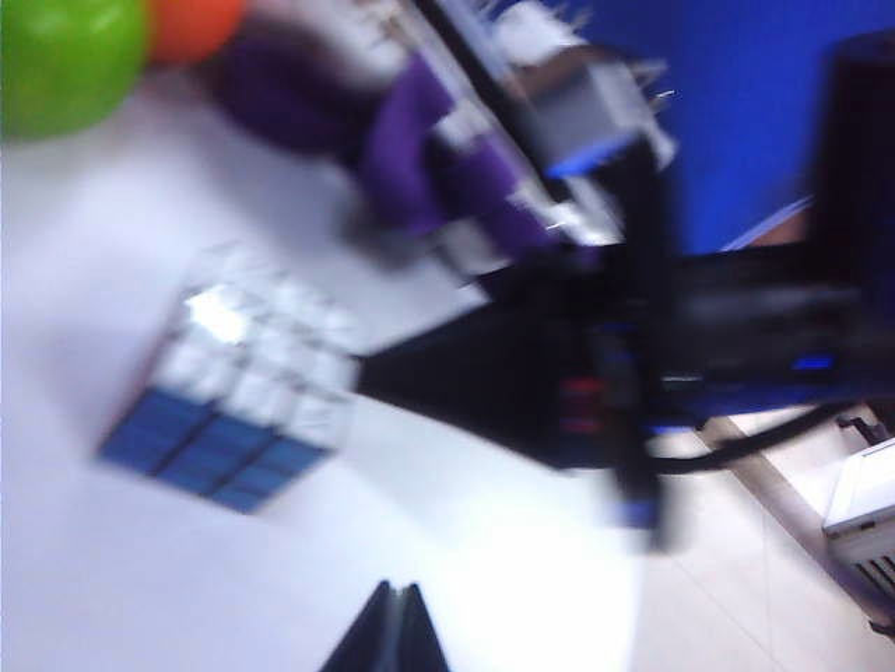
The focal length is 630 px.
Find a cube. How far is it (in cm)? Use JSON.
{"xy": [237, 394], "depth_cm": 18.1}
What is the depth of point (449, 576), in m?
0.276
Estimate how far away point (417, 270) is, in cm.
37.0
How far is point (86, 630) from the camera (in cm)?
18.0
